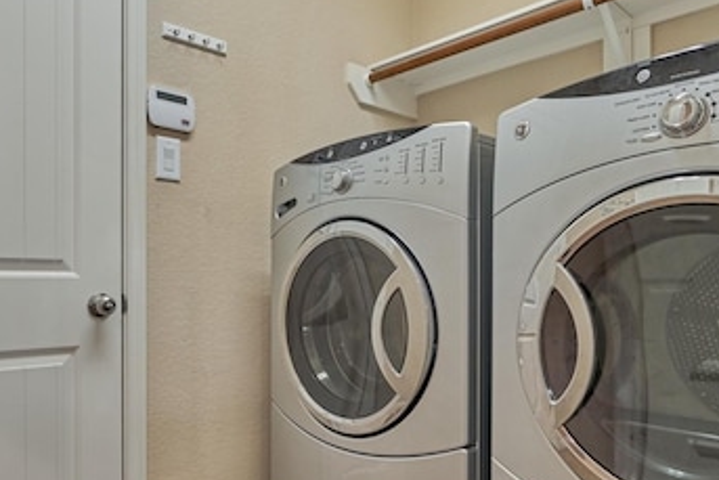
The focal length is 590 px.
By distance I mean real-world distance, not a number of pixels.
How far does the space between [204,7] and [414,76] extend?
0.84m

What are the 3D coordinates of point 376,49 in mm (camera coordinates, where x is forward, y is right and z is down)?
(2250, 48, -698)

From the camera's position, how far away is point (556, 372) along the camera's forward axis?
1.04 meters

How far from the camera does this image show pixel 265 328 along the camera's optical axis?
1.76 metres

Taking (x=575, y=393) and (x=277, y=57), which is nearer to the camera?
(x=575, y=393)

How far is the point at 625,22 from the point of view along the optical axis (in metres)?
1.76

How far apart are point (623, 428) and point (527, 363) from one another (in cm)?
18

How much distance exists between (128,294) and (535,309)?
976 millimetres

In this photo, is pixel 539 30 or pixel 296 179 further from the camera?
pixel 539 30

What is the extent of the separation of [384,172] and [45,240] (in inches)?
31.9

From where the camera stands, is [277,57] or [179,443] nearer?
[179,443]

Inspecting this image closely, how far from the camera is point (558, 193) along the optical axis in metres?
1.06

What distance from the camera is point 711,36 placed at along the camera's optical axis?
1697 mm

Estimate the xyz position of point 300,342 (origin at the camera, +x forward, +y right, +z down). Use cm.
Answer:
(153, -16, 28)

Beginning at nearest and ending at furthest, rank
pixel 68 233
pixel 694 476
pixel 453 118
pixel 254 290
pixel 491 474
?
pixel 694 476, pixel 491 474, pixel 68 233, pixel 254 290, pixel 453 118

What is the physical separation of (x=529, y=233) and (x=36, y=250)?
1.08m

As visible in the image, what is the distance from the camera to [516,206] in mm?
1114

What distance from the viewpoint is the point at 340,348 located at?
146 centimetres

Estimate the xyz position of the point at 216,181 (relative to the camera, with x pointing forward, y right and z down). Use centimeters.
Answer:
(168, -42, -17)

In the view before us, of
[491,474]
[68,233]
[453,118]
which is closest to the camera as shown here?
[491,474]

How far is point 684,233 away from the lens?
958 millimetres

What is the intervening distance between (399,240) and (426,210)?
3.6 inches

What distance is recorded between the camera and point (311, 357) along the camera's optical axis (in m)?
1.51
